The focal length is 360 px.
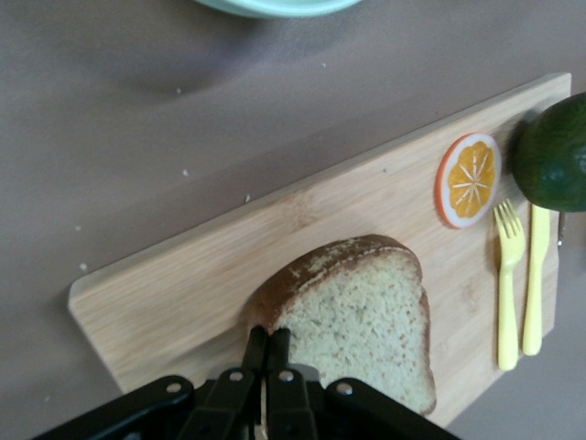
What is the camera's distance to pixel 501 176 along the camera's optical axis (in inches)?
9.07

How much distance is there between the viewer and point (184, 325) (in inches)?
5.95

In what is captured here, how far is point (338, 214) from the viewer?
0.176 m

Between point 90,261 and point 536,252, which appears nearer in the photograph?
point 90,261

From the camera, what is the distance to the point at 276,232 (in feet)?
0.531

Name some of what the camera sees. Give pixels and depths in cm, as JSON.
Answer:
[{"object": "avocado", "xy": [553, 152], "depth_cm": 19.4}, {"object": "orange slice", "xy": [470, 180], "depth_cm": 21.2}, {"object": "wooden board", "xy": [183, 274], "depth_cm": 14.6}]

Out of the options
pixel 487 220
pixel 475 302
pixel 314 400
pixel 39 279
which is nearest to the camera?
pixel 314 400

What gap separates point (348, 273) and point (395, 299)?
37mm

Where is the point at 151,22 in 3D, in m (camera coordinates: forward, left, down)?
(0.129, 0.053, -0.073)

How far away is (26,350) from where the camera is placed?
0.446 ft

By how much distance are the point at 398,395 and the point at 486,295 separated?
0.357 feet

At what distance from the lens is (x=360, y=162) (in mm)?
179

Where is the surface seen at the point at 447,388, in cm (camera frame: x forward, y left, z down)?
(27.0, -11.7, 12.8)

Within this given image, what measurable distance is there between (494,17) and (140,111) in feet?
0.711

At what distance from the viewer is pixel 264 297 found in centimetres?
16.0

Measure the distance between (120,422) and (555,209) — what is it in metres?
0.245

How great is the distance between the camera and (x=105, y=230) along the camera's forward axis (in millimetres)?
139

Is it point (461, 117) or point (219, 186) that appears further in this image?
point (461, 117)
